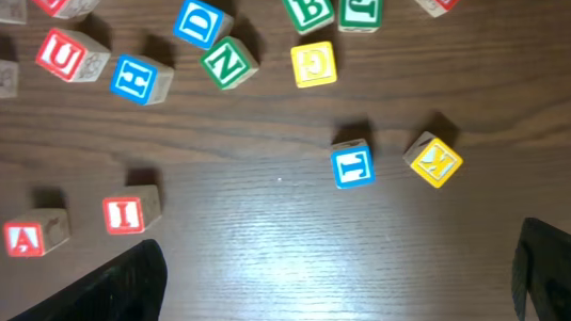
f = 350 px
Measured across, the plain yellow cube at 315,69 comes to 31 millimeters.
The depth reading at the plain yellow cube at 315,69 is 258 millimeters.
